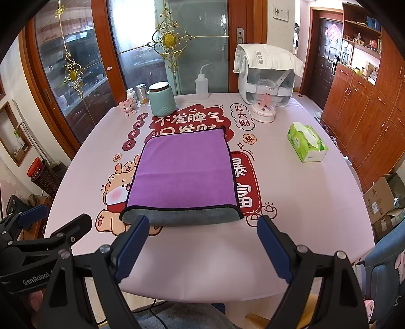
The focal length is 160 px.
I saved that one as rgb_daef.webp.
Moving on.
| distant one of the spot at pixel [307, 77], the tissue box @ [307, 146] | the spot at pixel [307, 77] |
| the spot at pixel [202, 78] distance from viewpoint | 25 inches |
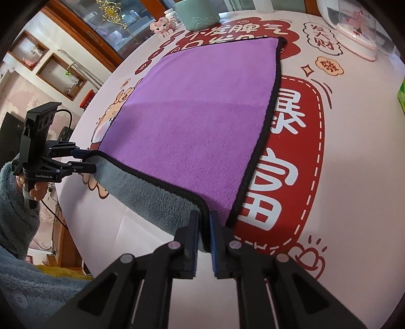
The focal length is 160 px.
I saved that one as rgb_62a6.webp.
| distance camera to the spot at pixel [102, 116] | 13 inches |
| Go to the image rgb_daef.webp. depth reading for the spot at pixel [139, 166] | 18 inches |
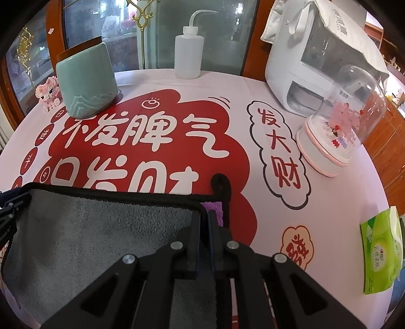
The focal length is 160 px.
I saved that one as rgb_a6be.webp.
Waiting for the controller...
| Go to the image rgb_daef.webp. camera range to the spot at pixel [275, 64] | 19 inches |
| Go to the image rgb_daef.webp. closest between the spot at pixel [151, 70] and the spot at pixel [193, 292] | the spot at pixel [193, 292] |
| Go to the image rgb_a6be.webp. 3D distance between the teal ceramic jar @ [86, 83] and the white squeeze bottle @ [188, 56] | 8 inches |
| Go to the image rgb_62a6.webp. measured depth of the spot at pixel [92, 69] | 40 inches |
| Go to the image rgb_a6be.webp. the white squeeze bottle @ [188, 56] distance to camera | 10 inches |
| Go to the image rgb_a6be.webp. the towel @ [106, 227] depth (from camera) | 5 inches |
